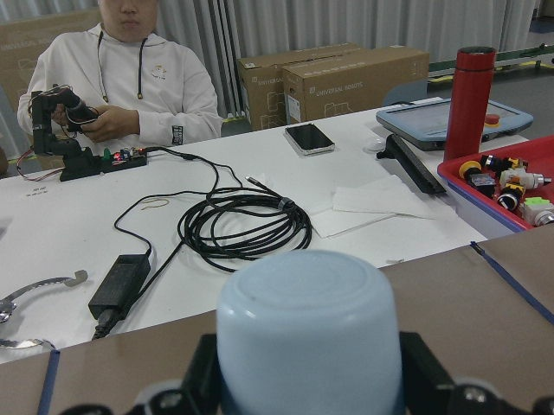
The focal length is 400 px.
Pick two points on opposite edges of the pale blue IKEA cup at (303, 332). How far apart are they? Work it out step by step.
True span ~ 5.5 cm
Edge pixels: (217, 332), (397, 332)
Apparent span = 397 - 217 = 180 px
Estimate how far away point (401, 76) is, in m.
2.64
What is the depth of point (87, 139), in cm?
112.2
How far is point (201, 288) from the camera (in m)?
0.58
